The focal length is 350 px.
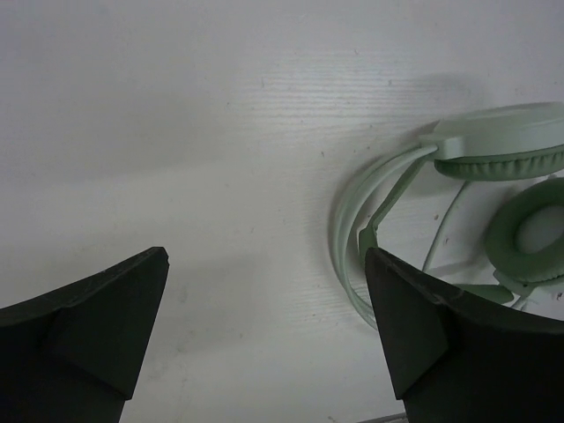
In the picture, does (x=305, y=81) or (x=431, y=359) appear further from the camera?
(x=305, y=81)

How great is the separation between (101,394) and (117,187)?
21.7cm

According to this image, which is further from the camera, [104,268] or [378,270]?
[104,268]

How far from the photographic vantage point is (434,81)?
0.32m

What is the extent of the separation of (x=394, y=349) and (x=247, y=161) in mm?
214

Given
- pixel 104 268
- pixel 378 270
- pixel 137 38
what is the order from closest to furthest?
pixel 378 270, pixel 137 38, pixel 104 268

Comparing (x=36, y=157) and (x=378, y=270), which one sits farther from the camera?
(x=36, y=157)

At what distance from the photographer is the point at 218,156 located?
0.29 meters

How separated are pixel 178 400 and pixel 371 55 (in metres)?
0.36

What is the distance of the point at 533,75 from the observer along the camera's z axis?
0.33 m

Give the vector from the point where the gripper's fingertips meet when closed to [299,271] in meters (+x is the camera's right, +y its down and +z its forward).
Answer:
(0.020, 0.035, 0.171)

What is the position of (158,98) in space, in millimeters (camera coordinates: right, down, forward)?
(-102, -96, 277)

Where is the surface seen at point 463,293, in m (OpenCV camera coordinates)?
(0.048, 0.021, 0.092)

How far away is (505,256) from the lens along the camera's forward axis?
0.31 metres

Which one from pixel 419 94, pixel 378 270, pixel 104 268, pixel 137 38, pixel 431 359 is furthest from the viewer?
pixel 419 94

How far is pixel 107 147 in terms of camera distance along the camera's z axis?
27.6 centimetres

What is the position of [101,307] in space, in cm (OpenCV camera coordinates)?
(-5.2, 2.6, 9.7)

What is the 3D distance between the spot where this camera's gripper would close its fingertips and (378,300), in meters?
0.05

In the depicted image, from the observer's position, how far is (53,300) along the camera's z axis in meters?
0.09

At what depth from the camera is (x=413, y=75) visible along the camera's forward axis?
0.31 meters

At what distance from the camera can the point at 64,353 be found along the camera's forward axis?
8.0 cm

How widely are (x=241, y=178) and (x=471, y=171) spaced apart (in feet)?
0.60

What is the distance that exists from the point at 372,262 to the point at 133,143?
223mm

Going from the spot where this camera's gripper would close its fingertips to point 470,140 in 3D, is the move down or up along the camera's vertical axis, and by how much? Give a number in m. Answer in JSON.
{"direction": "up", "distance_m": 0.072}

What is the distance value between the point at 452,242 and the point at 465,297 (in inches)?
11.02

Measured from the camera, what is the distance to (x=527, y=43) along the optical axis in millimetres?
325

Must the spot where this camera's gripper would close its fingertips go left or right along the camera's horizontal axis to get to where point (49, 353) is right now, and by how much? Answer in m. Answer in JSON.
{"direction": "left", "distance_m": 0.046}
